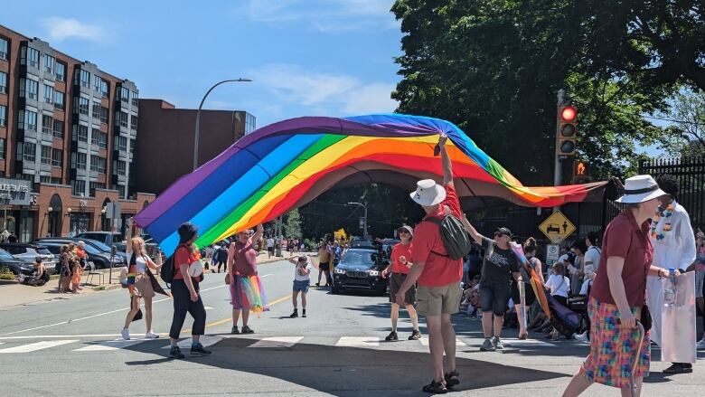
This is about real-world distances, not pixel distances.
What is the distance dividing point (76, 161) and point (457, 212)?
77.0 metres

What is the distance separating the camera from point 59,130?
76.1 metres

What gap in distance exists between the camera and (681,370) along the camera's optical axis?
28.6 feet

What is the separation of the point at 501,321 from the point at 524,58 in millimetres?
13857

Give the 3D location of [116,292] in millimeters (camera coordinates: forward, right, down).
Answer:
(27891, -8337, 3316)

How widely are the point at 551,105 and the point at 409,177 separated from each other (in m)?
11.7

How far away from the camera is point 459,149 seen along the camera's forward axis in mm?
11297

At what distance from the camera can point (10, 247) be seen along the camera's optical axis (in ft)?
109

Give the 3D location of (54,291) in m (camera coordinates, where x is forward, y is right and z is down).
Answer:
(27.22, -10.25, 3.20)

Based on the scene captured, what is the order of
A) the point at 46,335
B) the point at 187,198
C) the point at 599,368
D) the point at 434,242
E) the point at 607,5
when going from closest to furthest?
the point at 599,368, the point at 434,242, the point at 187,198, the point at 46,335, the point at 607,5

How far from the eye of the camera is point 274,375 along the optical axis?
8680 millimetres

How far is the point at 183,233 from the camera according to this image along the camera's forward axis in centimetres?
1033

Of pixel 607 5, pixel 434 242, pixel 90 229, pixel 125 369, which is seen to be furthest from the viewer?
pixel 90 229

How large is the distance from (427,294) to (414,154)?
629cm

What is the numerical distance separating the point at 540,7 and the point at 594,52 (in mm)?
2576

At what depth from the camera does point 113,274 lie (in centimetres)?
3694

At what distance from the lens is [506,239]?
36.4ft

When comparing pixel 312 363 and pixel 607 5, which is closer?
pixel 312 363

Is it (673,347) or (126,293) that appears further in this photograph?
(126,293)

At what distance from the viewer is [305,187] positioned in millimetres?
13664

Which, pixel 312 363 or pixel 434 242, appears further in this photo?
pixel 312 363

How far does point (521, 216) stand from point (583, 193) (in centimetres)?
1151

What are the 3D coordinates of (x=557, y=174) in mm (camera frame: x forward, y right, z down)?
(16000, 4143, -476)
